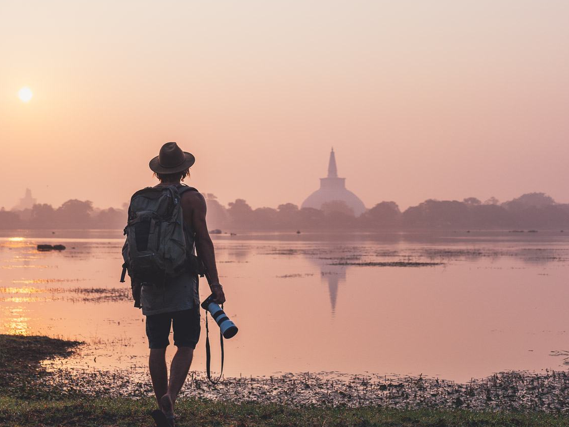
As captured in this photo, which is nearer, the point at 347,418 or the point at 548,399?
the point at 347,418

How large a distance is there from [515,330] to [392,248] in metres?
53.0

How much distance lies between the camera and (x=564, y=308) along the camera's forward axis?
73.3 feet

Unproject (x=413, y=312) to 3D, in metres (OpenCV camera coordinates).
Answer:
(4.10, 3.16, 21.06)

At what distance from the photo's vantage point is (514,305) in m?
22.9

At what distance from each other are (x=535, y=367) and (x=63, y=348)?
9.57 meters

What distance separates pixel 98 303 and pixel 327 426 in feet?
54.9

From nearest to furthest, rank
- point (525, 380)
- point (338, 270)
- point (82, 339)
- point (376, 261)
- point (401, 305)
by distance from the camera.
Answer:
point (525, 380), point (82, 339), point (401, 305), point (338, 270), point (376, 261)

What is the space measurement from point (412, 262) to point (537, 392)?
35.8 meters

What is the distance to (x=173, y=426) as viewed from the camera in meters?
6.41

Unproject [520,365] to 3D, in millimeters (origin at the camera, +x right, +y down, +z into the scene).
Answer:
(4686, 3018, 13218)

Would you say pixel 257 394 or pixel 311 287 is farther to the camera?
pixel 311 287

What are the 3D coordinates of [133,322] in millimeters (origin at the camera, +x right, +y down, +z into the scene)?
(-4140, 2986, 17860)

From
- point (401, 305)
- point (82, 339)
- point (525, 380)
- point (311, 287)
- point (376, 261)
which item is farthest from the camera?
point (376, 261)

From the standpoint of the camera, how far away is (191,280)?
6528 mm

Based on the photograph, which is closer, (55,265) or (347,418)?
(347,418)

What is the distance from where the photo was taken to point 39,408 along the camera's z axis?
7.30m

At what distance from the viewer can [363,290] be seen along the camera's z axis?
1081 inches

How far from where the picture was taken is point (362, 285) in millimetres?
29510

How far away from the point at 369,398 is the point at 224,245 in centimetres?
7029

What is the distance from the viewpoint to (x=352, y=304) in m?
23.0

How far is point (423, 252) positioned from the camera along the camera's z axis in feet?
198

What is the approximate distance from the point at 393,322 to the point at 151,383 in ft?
32.9
